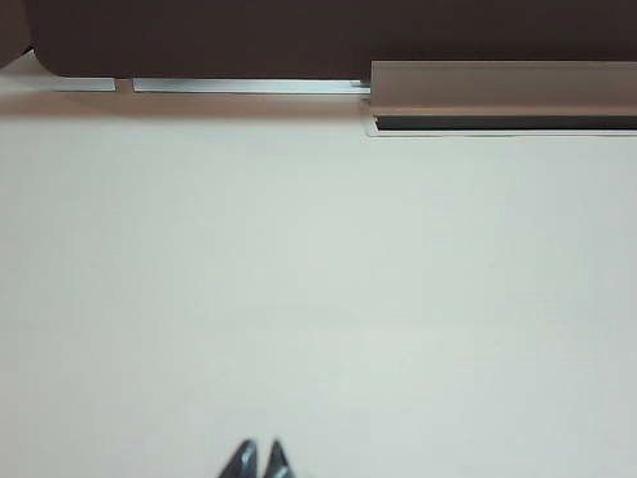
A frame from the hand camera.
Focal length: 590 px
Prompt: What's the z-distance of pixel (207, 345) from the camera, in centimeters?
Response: 34.7

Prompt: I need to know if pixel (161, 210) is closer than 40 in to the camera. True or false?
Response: True

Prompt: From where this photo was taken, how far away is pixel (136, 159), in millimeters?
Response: 581

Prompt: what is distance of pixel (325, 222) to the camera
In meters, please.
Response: 0.480

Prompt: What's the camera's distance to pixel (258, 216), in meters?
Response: 0.484

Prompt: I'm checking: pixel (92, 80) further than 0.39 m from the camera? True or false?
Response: True

